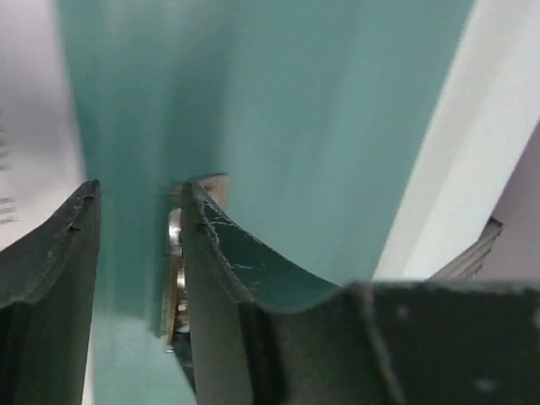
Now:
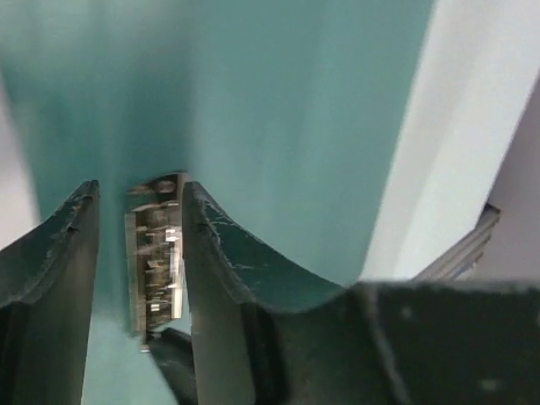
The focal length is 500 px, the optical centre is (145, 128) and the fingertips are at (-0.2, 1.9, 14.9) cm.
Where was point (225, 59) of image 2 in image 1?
[265, 64]
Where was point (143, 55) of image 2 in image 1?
[192, 56]
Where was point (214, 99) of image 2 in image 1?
[253, 103]
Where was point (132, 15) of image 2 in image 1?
[187, 17]
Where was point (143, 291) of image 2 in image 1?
[174, 292]
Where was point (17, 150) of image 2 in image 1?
[77, 146]
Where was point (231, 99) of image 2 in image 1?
[267, 103]
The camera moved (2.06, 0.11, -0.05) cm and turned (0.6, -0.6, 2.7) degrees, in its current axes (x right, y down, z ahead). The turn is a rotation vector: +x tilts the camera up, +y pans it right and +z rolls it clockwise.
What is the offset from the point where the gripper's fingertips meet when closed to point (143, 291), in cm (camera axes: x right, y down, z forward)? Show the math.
Match in image 1: (174, 292)
Lens distortion: small
Corrected for the turn = (174, 292) rotated by (-0.6, 0.6, -2.7) degrees = (187, 296)
Parallax in x = 187 − 143 = 44 px
Pixels from centre = 187 − 145 = 42 px
Depth = (focal length × move right − pixels from centre × move ahead) ÷ parallax = (500 × 2.06 − 42 × (-0.05)) ÷ 44 = (1030 − (-2.1)) ÷ 44 = 1032.1 ÷ 44 = 23.5 cm
Right of the camera = (x − centre x) × depth ÷ focal length = (143 − 145) × 23.5 ÷ 500 = -0.1 cm
Down from the camera = (y − centre y) × depth ÷ focal length = (291 − 128) × 23.5 ÷ 500 = 7.7 cm
Offset = (right, down, depth) − fingertips = (-0.1, 7.7, 23.5) − (-0.2, 1.9, 14.9) = (0.1, 5.8, 8.6) cm
Between the fingers? no
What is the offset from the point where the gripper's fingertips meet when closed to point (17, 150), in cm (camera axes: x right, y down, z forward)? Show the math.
Match in image 1: (77, 146)
Lens distortion: small
Corrected for the turn = (77, 146) rotated by (-0.6, 0.6, -2.7) degrees = (83, 154)
Parallax in x = 83 − 17 = 66 px
Pixels from centre = 83 − 145 = -62 px
Depth = (focal length × move right − pixels from centre × move ahead) ÷ parallax = (500 × 2.06 − (-62) × (-0.05)) ÷ 66 = (1030 − 3.1) ÷ 66 = 1026.9 ÷ 66 = 15.6 cm
Right of the camera = (x − centre x) × depth ÷ focal length = (17 − 145) × 15.6 ÷ 500 = -4.0 cm
Down from the camera = (y − centre y) × depth ÷ focal length = (150 − 128) × 15.6 ÷ 500 = 0.7 cm
Offset = (right, down, depth) − fingertips = (-4.0, 0.7, 15.6) − (-0.2, 1.9, 14.9) = (-3.8, -1.2, 0.7) cm
Between the fingers? maybe
